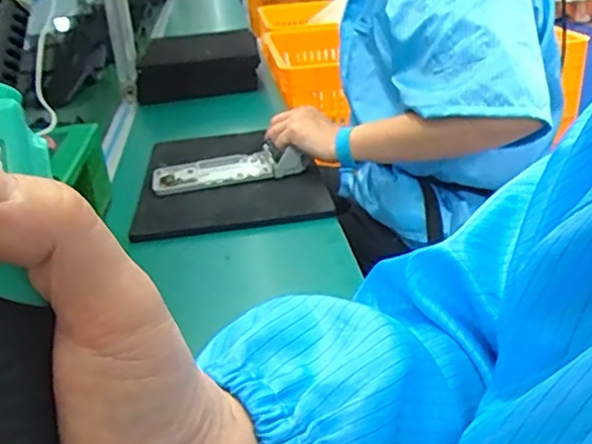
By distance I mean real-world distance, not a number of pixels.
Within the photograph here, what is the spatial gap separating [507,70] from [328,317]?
1.786 feet

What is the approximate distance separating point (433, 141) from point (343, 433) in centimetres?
57.7

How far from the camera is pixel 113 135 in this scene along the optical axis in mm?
1279

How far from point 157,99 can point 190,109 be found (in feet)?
0.316

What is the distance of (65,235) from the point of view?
149 millimetres

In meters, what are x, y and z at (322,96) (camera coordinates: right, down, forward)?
(0.056, -0.262, 1.307)

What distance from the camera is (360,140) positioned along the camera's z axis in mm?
785

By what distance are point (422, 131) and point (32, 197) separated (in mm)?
632

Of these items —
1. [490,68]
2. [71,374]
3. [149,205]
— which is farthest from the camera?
[149,205]

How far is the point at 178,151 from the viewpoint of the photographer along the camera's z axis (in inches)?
37.38

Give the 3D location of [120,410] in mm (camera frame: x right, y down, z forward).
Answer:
(-45, 49, 162)

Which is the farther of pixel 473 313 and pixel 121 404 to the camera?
pixel 473 313

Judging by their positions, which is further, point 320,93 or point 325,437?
point 320,93

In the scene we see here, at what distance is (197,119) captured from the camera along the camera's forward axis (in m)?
1.284

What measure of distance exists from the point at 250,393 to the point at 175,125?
1.103 metres

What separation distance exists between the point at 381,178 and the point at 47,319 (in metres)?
0.783

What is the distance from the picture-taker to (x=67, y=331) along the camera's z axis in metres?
0.161

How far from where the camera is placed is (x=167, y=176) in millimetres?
882

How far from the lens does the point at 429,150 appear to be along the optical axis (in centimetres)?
75.7

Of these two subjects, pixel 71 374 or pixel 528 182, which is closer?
pixel 71 374

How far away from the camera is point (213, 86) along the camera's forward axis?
1.276 meters

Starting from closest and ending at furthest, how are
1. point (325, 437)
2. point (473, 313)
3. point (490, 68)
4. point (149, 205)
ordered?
point (325, 437), point (473, 313), point (490, 68), point (149, 205)

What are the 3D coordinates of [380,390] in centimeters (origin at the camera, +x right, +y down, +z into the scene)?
(2.9, 5.8, 21.5)
